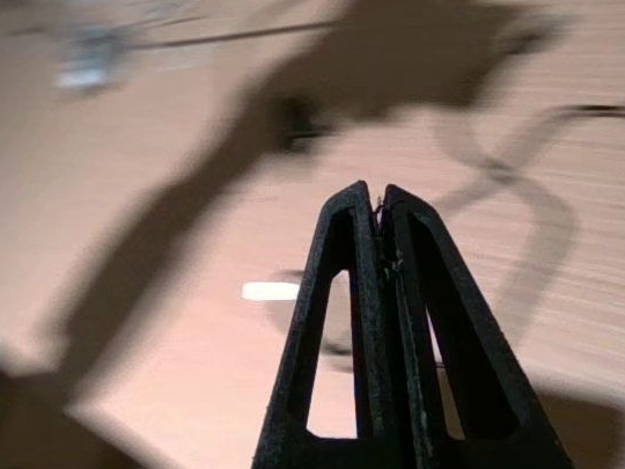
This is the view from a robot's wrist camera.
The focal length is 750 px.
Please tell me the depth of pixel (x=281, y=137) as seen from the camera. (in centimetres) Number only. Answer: 59.0
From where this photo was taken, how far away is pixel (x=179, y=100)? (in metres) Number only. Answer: 0.702
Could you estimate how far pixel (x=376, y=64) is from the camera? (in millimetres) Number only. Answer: 553
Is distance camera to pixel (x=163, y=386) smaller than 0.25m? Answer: no
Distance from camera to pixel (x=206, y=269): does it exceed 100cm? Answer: no
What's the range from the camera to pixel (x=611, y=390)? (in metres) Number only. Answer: 0.368
